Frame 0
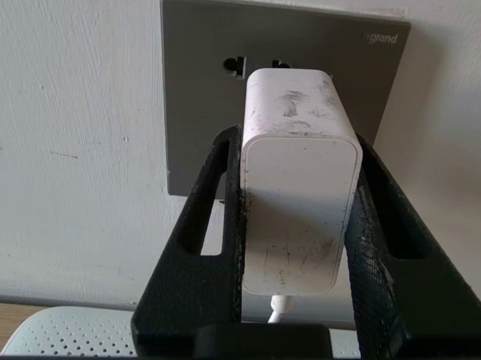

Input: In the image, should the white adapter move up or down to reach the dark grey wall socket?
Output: up
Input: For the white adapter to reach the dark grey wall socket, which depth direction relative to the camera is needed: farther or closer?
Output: farther
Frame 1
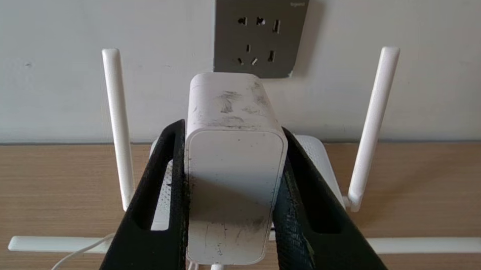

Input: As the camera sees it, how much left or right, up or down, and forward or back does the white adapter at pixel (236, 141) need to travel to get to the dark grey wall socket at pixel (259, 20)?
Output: right 43 millimeters, up 109 millimeters, forward 194 millimeters
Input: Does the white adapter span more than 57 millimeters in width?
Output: no
